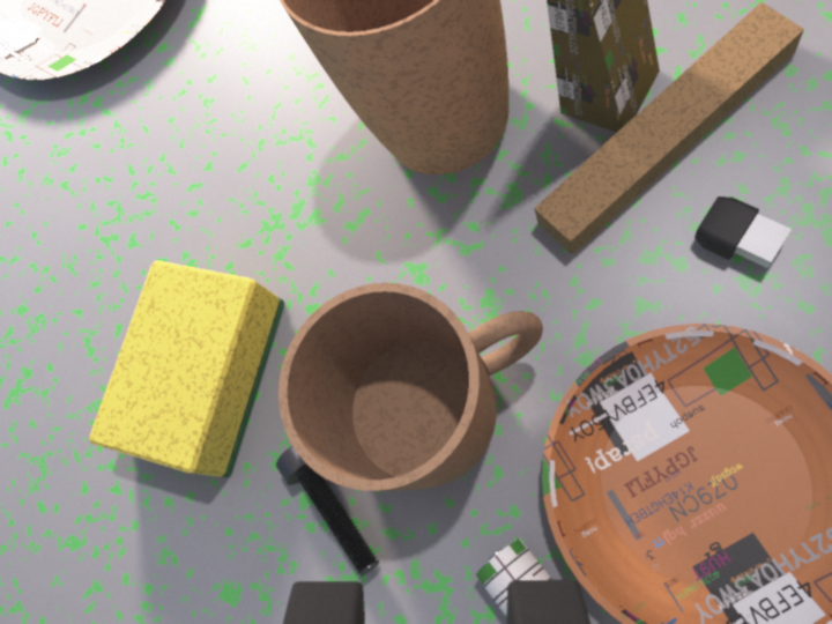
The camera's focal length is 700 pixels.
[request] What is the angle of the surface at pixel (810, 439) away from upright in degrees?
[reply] 58°
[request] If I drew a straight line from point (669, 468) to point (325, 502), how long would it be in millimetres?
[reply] 164 millimetres
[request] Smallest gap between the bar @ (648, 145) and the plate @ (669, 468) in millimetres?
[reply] 57 millimetres
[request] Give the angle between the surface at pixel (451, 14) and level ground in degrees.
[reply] 90°
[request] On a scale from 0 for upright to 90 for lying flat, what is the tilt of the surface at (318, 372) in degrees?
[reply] 3°
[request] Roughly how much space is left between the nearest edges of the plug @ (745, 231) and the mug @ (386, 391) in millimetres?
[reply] 92 millimetres
